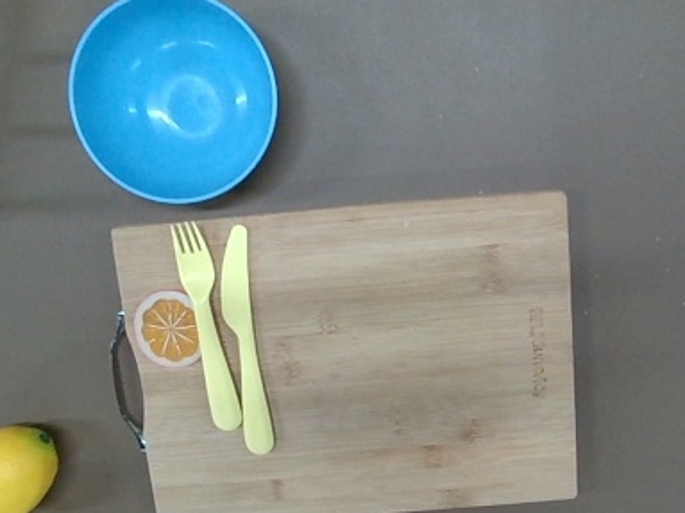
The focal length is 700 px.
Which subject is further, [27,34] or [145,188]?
[27,34]

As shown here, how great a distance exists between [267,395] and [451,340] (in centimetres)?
14.4

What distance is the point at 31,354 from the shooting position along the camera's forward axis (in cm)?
54.8

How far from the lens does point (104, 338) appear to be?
541 mm

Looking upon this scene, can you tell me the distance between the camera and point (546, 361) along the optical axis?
19.69 inches

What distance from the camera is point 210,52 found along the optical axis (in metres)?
0.485

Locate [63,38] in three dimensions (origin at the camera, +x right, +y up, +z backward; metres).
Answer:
(-0.196, 0.154, -0.512)

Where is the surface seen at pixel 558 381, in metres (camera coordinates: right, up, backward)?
(0.161, -0.093, -0.501)

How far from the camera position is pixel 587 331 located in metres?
0.508

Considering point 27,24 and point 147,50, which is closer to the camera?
point 147,50

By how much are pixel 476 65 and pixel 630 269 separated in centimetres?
18.7

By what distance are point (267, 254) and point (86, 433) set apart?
8.18 inches

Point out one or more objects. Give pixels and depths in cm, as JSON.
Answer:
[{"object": "lemons", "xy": [0, 474], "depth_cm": 50.9}]

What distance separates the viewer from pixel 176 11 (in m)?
0.463

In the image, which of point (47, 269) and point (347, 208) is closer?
point (347, 208)

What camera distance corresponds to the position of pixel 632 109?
0.484 m

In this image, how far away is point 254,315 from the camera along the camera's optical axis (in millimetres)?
515

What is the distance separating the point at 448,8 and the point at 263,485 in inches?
14.88
